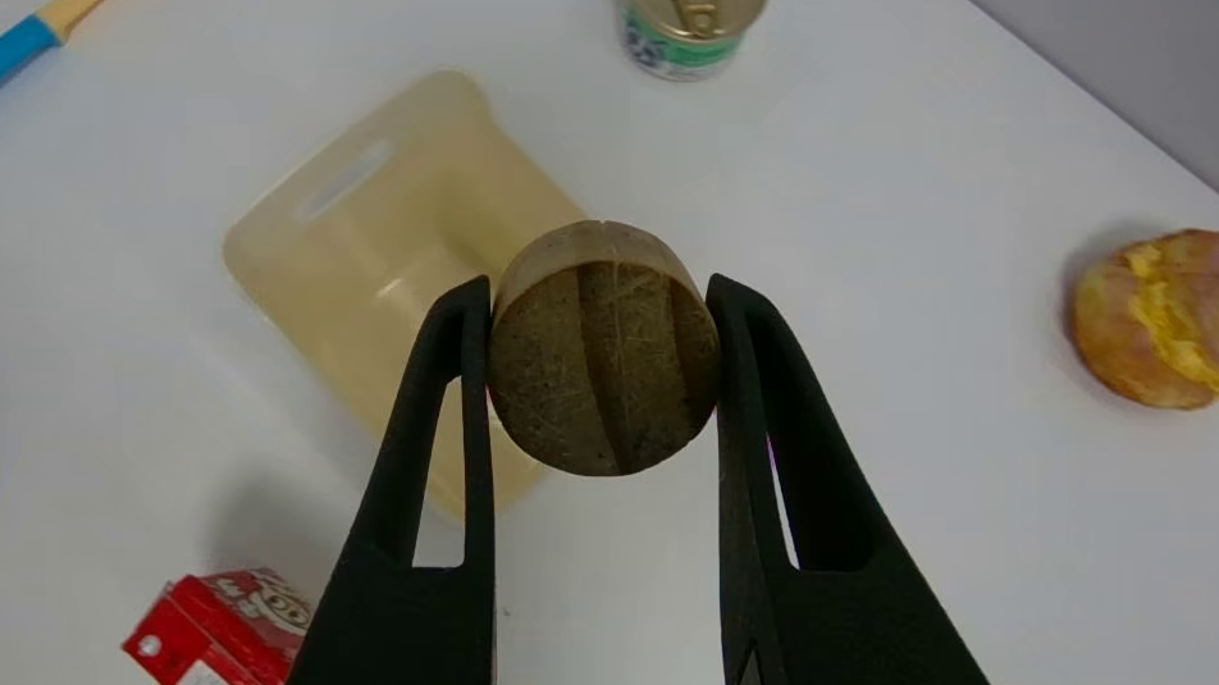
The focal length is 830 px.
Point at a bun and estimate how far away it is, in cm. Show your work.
Pixel: (1188, 318)
Edge pixels: (1165, 235), (1209, 405)
Size in pixels = sqrt((1209 - 1165)^2 + (405 - 235)^2) = 176 px
Real size: about 7.4 cm
Distance from the camera = focal length * real size / size in pixels = 830 * 7.4 / 176 = 34.9 cm
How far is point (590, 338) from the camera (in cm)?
9.1
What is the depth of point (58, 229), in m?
0.37
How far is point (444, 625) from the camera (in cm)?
6.0
